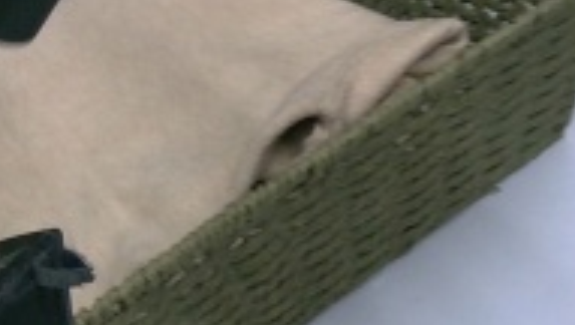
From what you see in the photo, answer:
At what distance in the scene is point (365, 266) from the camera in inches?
11.74

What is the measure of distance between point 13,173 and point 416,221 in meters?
0.191

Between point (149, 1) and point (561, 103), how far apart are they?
0.226 meters

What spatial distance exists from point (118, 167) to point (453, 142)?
0.153m

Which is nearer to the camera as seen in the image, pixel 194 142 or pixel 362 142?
pixel 362 142

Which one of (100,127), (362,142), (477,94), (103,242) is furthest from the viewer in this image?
(100,127)

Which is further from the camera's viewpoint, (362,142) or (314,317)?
(314,317)

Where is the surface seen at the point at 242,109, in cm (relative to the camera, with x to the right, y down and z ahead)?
(-2.1, -2.5, 31.9)

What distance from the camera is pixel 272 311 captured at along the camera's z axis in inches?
10.63

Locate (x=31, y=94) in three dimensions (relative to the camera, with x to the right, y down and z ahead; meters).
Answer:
(-0.129, -0.034, 0.344)

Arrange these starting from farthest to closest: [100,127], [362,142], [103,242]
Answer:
1. [100,127]
2. [103,242]
3. [362,142]

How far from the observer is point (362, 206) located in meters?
0.258

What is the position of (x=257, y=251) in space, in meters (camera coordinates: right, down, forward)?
(-0.010, 0.032, 0.232)

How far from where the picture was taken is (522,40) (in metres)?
0.248

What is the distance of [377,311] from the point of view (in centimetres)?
30.5

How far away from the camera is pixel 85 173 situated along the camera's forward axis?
314 millimetres

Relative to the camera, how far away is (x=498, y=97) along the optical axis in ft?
0.881

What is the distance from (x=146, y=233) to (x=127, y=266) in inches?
0.62

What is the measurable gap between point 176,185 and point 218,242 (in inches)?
3.21

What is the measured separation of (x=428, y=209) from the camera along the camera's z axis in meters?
0.299

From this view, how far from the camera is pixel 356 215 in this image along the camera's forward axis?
0.259m

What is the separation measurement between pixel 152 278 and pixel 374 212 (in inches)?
4.07

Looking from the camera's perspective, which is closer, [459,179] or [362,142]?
[362,142]
